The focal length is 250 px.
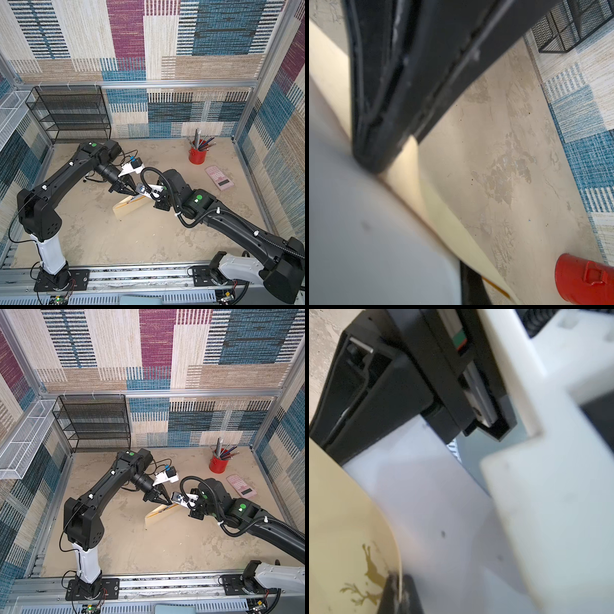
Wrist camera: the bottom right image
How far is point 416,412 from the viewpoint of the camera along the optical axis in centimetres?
10.0

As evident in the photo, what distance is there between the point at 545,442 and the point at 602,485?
13 millimetres

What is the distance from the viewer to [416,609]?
0.08 meters

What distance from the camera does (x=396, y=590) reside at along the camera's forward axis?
8.2cm

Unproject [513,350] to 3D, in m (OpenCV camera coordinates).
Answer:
(0.012, -0.026, 0.066)

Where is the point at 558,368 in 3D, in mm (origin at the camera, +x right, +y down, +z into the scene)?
(21, -20, 63)

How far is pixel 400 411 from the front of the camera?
97mm

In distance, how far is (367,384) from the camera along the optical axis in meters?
0.09

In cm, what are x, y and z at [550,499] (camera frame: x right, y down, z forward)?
(1.8, 0.7, 5.9)

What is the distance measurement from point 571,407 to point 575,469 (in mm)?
12

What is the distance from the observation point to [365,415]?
0.09 m

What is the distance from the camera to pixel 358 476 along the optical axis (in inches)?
4.00

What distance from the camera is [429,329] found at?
0.267 feet

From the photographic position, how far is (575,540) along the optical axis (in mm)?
57
